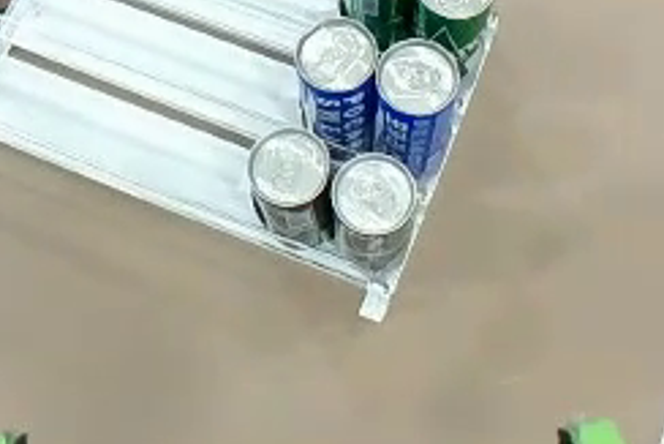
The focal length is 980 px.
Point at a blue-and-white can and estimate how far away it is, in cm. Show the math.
Location: (417, 72)
Endpoints: (380, 108), (454, 111)
Size in the image = sqrt((454 - 380)^2 + (111 - 108)^2) = 74 px
Real size: about 4.6 cm
Distance from the camera = focal length * real size / size in the image = 980 * 4.6 / 74 = 60.9 cm
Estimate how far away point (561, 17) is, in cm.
76.4
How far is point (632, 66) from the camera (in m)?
0.746
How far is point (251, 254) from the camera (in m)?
0.712
